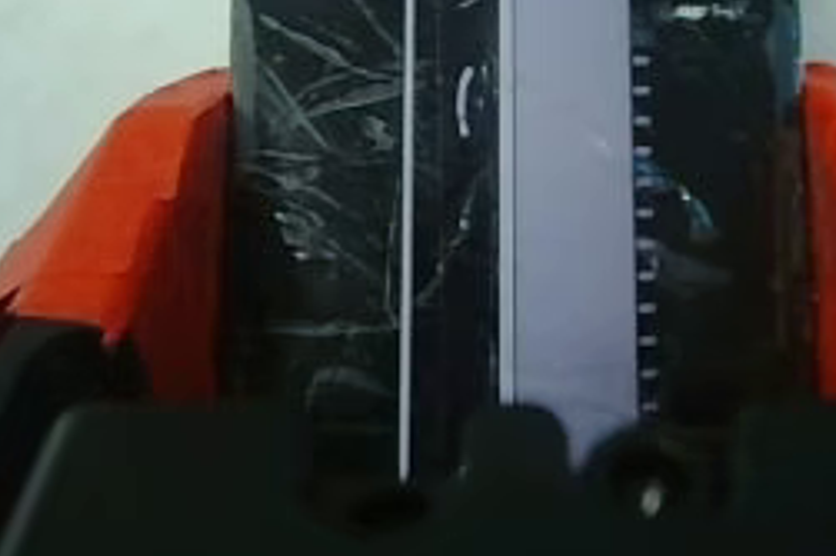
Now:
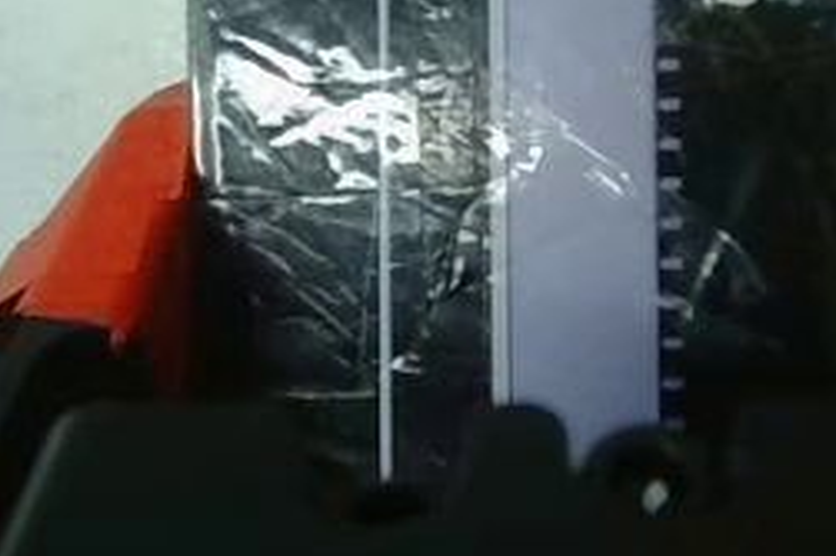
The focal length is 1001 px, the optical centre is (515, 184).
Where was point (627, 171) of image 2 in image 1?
moved
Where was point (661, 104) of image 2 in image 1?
moved
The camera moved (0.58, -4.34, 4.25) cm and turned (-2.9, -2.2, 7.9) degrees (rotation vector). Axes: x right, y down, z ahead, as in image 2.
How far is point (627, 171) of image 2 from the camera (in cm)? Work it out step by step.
In image 1: it moved, so can't triangulate
Depth by eye ≈ 9.1 cm
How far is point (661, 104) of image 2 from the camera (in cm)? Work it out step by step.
In image 1: it moved, so can't triangulate
Depth by eye ≈ 9.1 cm
